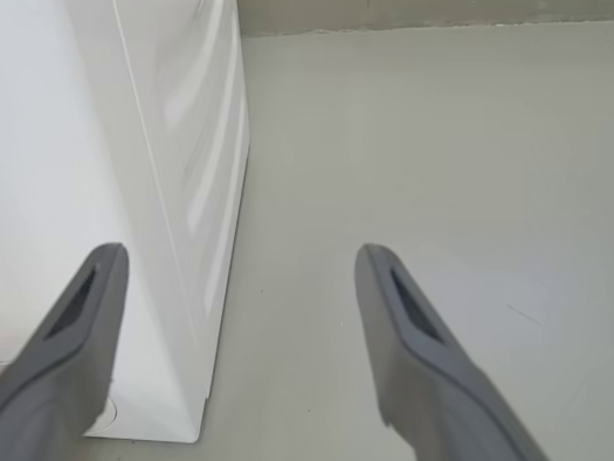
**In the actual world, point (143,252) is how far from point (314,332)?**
Approximately 25.9 centimetres

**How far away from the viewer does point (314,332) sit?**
Approximately 51.6 centimetres

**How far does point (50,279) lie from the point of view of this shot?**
Approximately 29.6 centimetres

